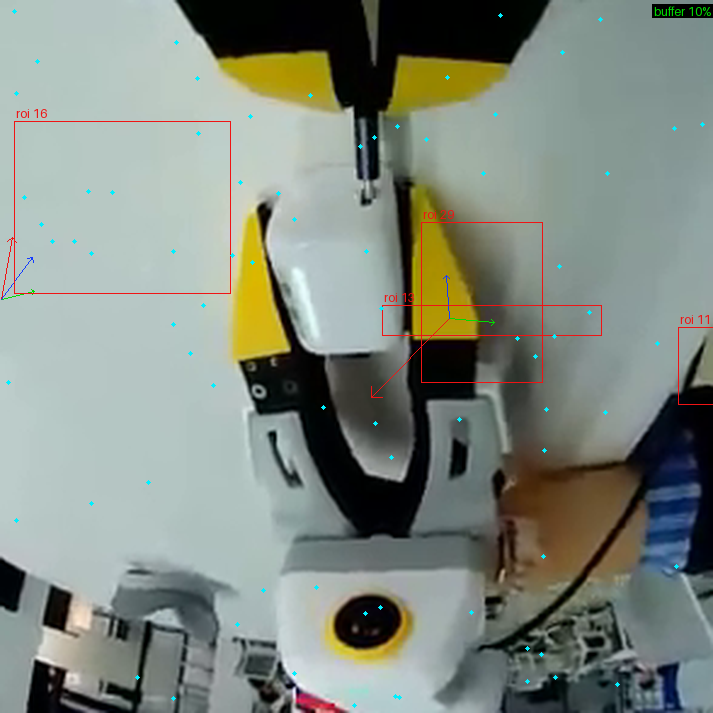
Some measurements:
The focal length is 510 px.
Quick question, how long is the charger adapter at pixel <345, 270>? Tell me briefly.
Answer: Estimated 58 millimetres.
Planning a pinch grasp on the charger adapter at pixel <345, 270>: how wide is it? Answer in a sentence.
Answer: I'd say 35 millimetres.
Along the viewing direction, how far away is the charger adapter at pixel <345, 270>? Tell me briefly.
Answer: 141 millimetres, roughly.
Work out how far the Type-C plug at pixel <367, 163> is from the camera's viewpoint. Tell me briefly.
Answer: Looks like 129 millimetres.
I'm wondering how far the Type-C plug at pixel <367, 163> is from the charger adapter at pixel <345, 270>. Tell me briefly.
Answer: ~30 millimetres
